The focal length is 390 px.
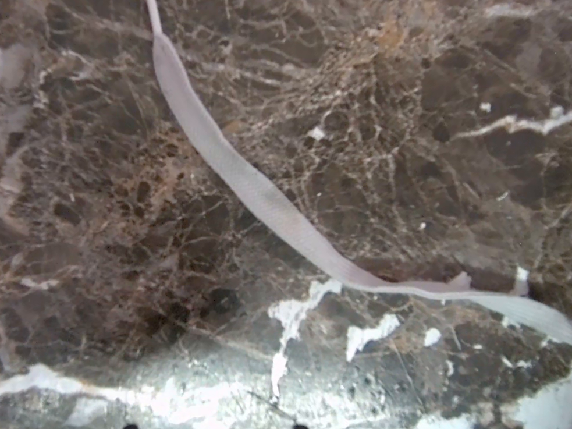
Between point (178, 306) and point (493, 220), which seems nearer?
point (178, 306)

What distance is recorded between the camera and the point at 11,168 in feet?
0.317

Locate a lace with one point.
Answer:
(261,196)

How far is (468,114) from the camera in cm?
14.0

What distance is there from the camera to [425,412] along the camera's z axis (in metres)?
0.151

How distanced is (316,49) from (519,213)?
89 millimetres

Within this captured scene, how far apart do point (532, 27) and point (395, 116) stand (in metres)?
0.052

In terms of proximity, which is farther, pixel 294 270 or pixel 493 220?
pixel 493 220

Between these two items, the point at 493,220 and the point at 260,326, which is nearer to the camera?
the point at 260,326

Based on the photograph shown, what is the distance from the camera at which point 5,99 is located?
9.5cm

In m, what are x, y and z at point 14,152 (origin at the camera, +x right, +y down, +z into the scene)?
(-0.075, -0.016, 0.097)

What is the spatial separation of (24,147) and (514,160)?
0.507 feet

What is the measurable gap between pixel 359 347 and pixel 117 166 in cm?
9.7

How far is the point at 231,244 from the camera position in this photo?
0.120m

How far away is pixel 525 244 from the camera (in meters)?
0.154

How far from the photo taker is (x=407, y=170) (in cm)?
13.6

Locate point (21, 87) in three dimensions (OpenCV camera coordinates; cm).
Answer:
(-7.2, -3.3, 9.5)

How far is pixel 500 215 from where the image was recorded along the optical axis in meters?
0.149
